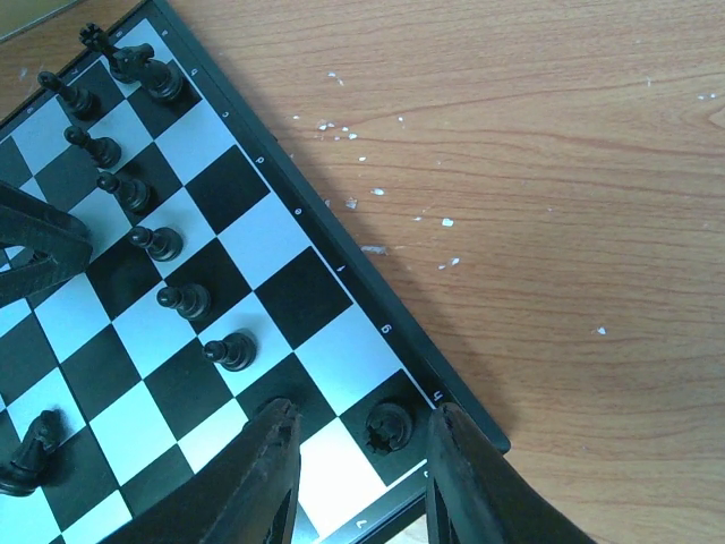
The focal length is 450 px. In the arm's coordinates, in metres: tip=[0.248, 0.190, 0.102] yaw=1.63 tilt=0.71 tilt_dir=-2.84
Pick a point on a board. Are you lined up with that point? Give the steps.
Board: pixel (92, 350)
Where the gripper would land if lowered straight down: (411, 395)
Gap right in the image ≈ -0.144 m
Gap up in the image ≈ 0.018 m
Image right, in the arm's axes = (cos(yaw), sin(yaw)) = (cos(1.63), sin(1.63)) = (-0.059, 0.998)
Image up, in the arm's axes = (-sin(yaw), cos(yaw)) = (-0.998, -0.059)
Move = gap right × image right + gap up × image up = -0.144 × (-0.059, 0.998) + 0.018 × (-0.998, -0.059) = (-0.009, -0.145) m
Goal = tip + move = (0.248, 0.190) + (-0.009, -0.145) = (0.239, 0.045) m
Distance to move = √((-0.009)² + (-0.145)²) = 0.145 m
Lined up (within 0.02 m)? 0.145 ≥ 0.02, so no
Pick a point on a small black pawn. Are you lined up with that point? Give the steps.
Small black pawn: pixel (104, 150)
Where the gripper would land if lowered straight down: (411, 395)
Gap right in the image ≈ -0.143 m
Gap up in the image ≈ 0.112 m
Image right, in the arm's axes = (cos(yaw), sin(yaw)) = (cos(1.63), sin(1.63)) = (-0.059, 0.998)
Image up, in the arm's axes = (-sin(yaw), cos(yaw)) = (-0.998, -0.059)
Move = gap right × image right + gap up × image up = -0.143 × (-0.059, 0.998) + 0.112 × (-0.998, -0.059) = (-0.103, -0.149) m
Goal = tip + move = (0.248, 0.190) + (-0.103, -0.149) = (0.145, 0.041) m
Distance to move = √((-0.103)² + (-0.149)²) = 0.181 m
Lined up (within 0.02 m)? 0.181 ≥ 0.02, so no
